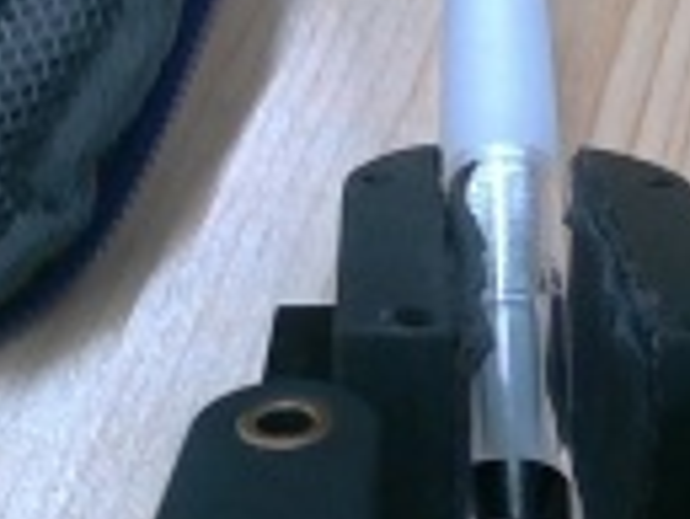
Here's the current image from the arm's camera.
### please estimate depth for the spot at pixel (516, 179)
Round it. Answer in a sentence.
Along the camera's viewing axis, the spot at pixel (516, 179) is 0.11 metres out.

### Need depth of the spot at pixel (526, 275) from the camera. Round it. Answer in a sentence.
In this image, the depth of the spot at pixel (526, 275) is roughly 0.11 metres.

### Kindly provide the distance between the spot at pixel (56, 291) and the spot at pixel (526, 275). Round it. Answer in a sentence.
As the crow flies, the spot at pixel (56, 291) to the spot at pixel (526, 275) is 0.05 metres.

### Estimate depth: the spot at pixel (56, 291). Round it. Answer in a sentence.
From the viewpoint of this photo, the spot at pixel (56, 291) is 0.13 metres away.

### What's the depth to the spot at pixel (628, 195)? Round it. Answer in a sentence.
The distance from the camera to the spot at pixel (628, 195) is 0.10 metres.

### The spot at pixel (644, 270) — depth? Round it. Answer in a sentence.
The spot at pixel (644, 270) is at a depth of 0.09 metres.

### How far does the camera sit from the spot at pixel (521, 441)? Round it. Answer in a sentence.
The distance between the lens and the spot at pixel (521, 441) is 0.10 metres.

